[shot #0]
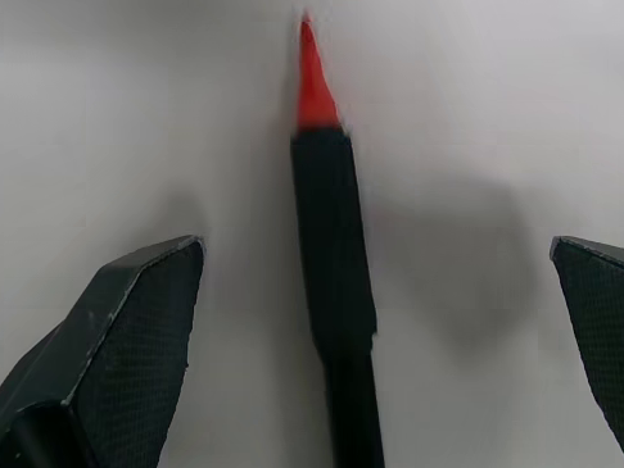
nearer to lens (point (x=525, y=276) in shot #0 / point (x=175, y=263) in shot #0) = point (x=175, y=263) in shot #0
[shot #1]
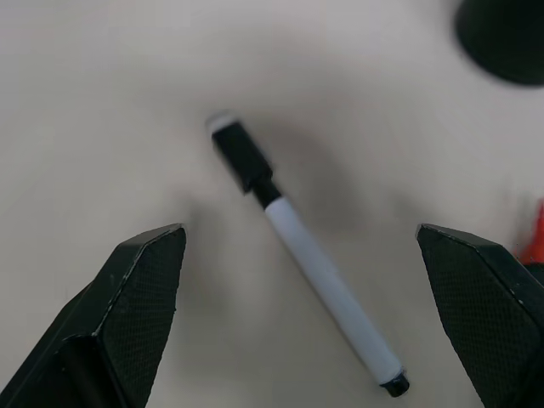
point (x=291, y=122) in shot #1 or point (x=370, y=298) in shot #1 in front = point (x=370, y=298) in shot #1
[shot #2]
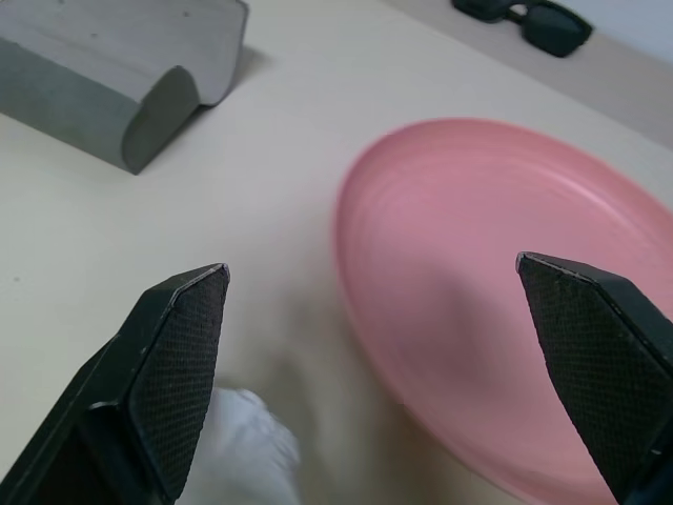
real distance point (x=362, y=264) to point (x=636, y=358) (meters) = 0.108
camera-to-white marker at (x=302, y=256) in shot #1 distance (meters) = 0.113
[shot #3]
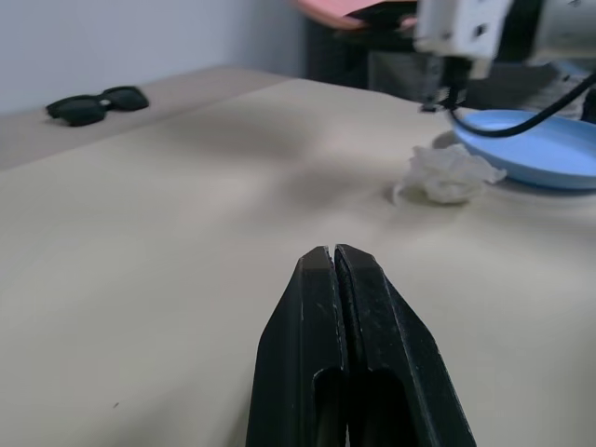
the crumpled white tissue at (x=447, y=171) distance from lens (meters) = 0.302
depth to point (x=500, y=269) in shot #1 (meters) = 0.067
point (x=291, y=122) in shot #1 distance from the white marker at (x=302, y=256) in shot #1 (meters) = 0.052
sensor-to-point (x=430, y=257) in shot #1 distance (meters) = 0.092
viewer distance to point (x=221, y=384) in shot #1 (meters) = 0.091
